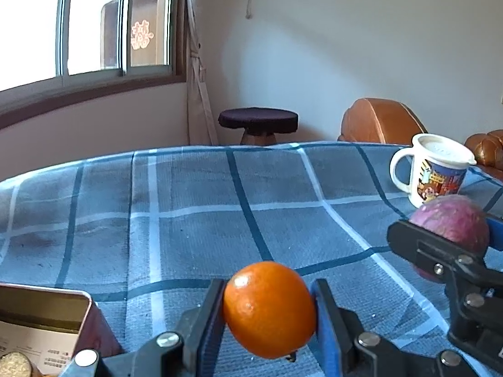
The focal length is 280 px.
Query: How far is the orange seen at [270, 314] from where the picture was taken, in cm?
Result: Approximately 9 centimetres.
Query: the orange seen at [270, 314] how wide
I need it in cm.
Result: 3 centimetres or so.
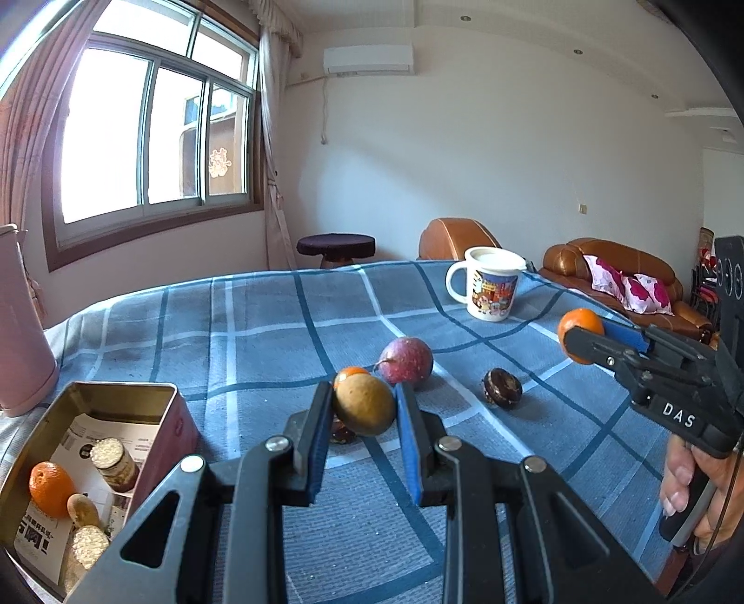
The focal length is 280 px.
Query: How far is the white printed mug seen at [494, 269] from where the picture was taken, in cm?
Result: Approximately 37 centimetres.
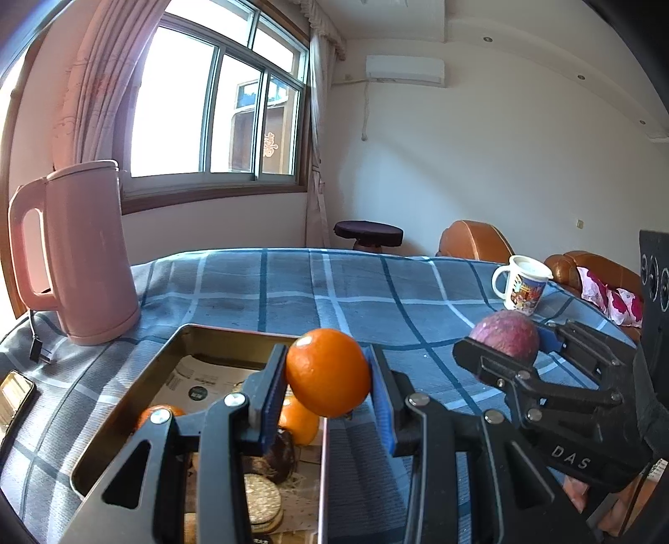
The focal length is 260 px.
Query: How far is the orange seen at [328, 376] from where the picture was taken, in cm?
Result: Approximately 9 centimetres.
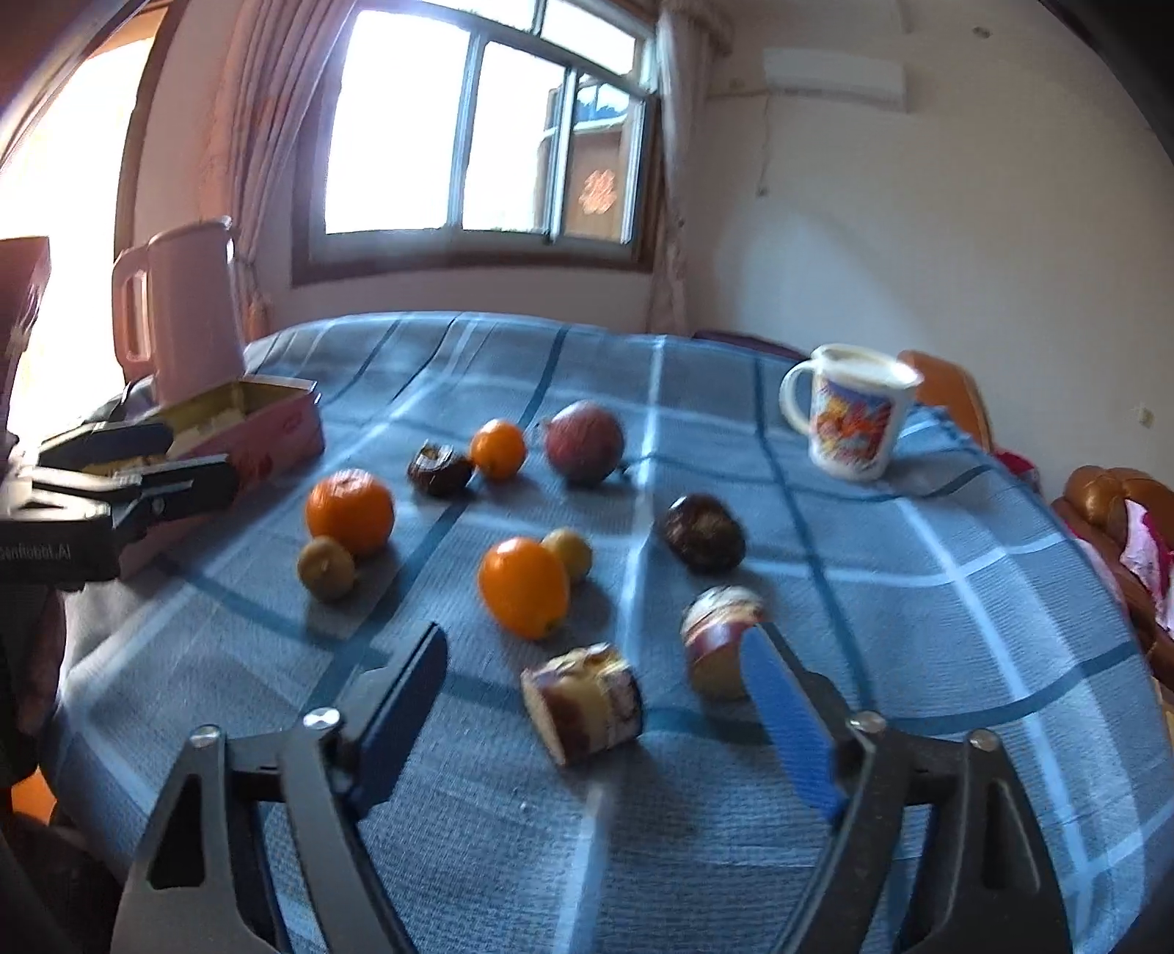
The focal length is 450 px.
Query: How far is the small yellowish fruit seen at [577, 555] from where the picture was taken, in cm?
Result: Approximately 20 centimetres.
